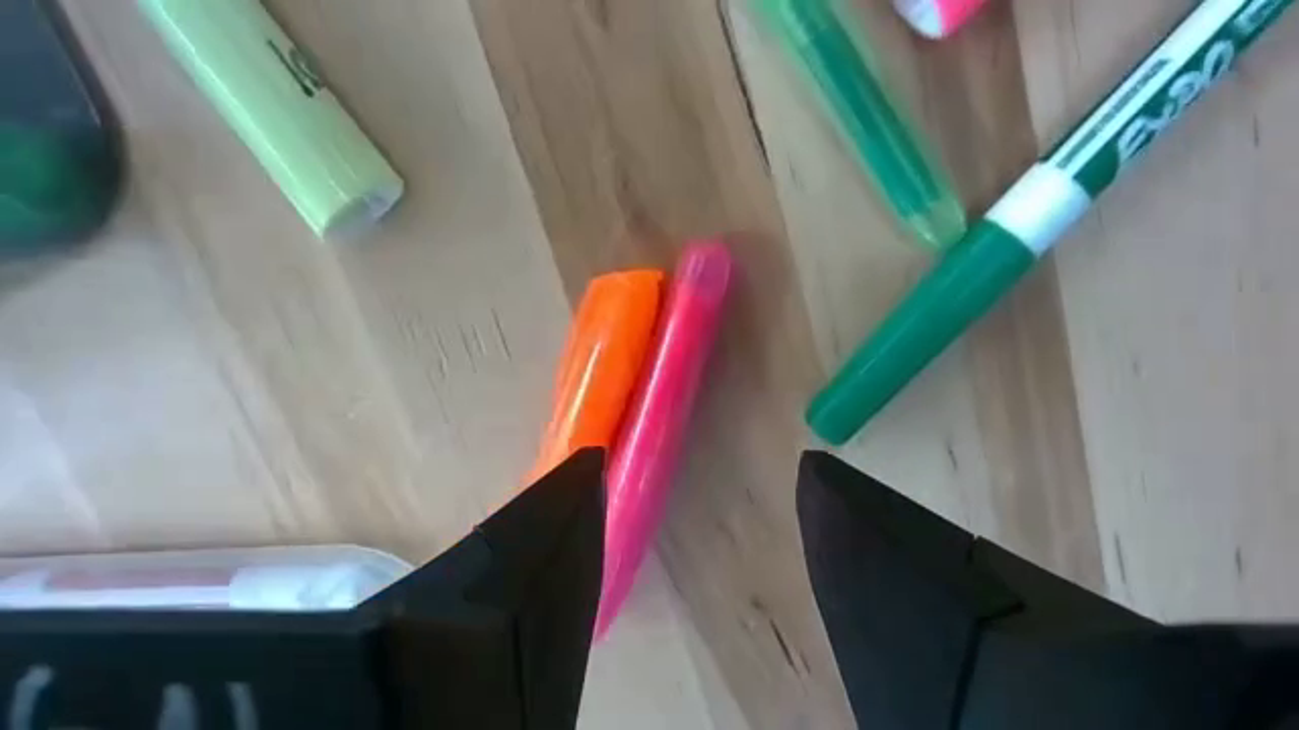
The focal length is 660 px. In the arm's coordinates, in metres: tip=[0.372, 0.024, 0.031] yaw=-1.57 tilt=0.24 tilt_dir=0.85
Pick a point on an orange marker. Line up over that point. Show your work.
Orange marker: at (595, 380)
Where the gripper would land: (726, 444)
Offset right in the image ≈ -0.023 m
Offset up in the image ≈ 0.015 m
Image right, in the arm's axes = (cos(yaw), sin(yaw)) = (cos(-1.57), sin(-1.57)) = (0.001, -1.000)
Image up, in the arm's axes = (-sin(yaw), cos(yaw)) = (1.000, 0.001)
Move = offset right × image right + offset up × image up = -0.023 × (0.001, -1.000) + 0.015 × (1.000, 0.001) = (0.015, 0.023) m
New position = tip + move = (0.372, 0.024) + (0.015, 0.023) = (0.387, 0.047) m
Length of the move = √(0.015² + 0.023²) = 0.027 m
Lined up to begin with (within 0.02 m)? 0.027 ≥ 0.02, so no
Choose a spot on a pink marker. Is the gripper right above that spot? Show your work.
Pink marker: at (654, 430)
Where the gripper would land: (726, 444)
Offset right in the image ≈ -0.013 m
Offset up in the image ≈ 0.005 m
Image right, in the arm's axes = (cos(yaw), sin(yaw)) = (cos(-1.57), sin(-1.57)) = (0.001, -1.000)
Image up, in the arm's axes = (-sin(yaw), cos(yaw)) = (1.000, 0.001)
Move = offset right × image right + offset up × image up = -0.013 × (0.001, -1.000) + 0.005 × (1.000, 0.001) = (0.005, 0.013) m
New position = tip + move = (0.372, 0.024) + (0.005, 0.013) = (0.377, 0.037) m
Length of the move = √(0.005² + 0.013²) = 0.014 m
Lined up (within 0.02 m)? 0.014 < 0.02, so yes
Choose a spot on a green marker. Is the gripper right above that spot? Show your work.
Green marker: at (997, 264)
Where the gripper would land: (726, 444)
Offset right in the image ≈ 0.045 m
Offset up in the image ≈ 0.036 m
Image right, in the arm's axes = (cos(yaw), sin(yaw)) = (cos(-1.57), sin(-1.57)) = (0.001, -1.000)
Image up, in the arm's axes = (-sin(yaw), cos(yaw)) = (1.000, 0.001)
Move = offset right × image right + offset up × image up = 0.045 × (0.001, -1.000) + 0.036 × (1.000, 0.001) = (0.036, -0.045) m
New position = tip + move = (0.372, 0.024) + (0.036, -0.045) = (0.408, -0.021) m
Length of the move = √(0.036² + (-0.045)²) = 0.058 m
Lined up (within 0.02 m)? 0.058 ≥ 0.02, so no
